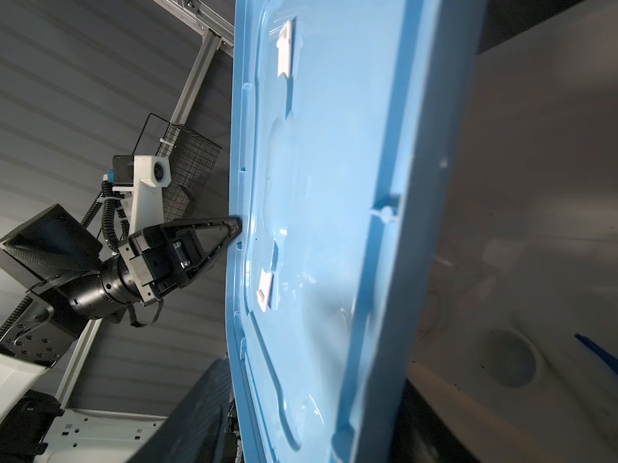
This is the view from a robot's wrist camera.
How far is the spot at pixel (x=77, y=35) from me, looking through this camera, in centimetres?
Roughly 52.5 centimetres
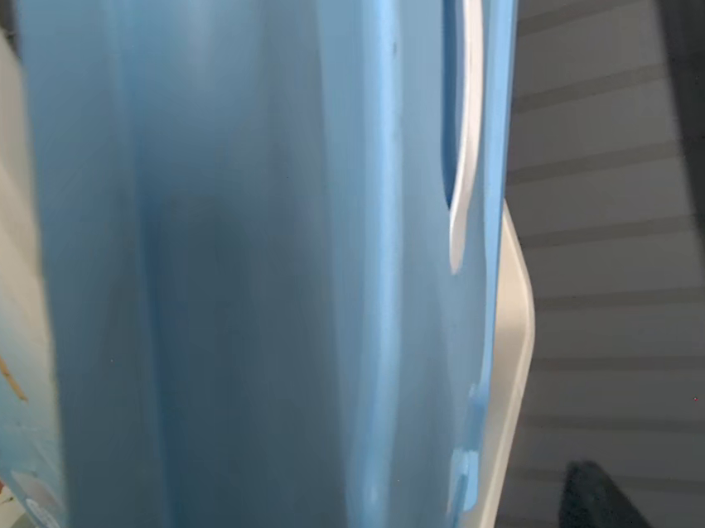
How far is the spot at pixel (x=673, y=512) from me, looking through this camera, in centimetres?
Roughly 51.5 centimetres
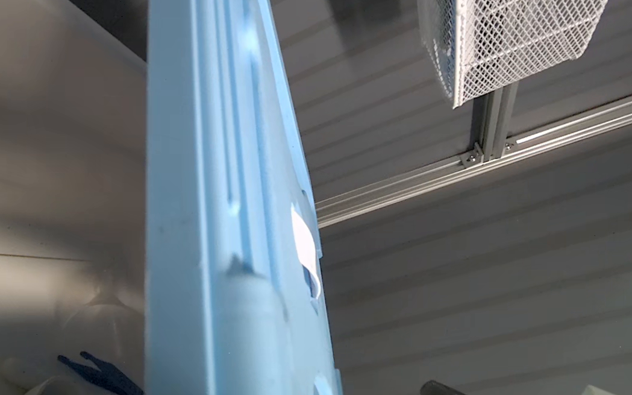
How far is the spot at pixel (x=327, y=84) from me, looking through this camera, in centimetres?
Roughly 53.5 centimetres
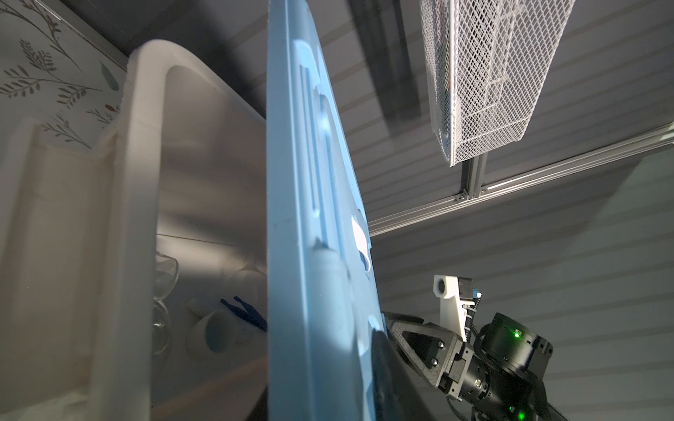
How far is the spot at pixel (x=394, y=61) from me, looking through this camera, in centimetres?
Roughly 37.2 centimetres
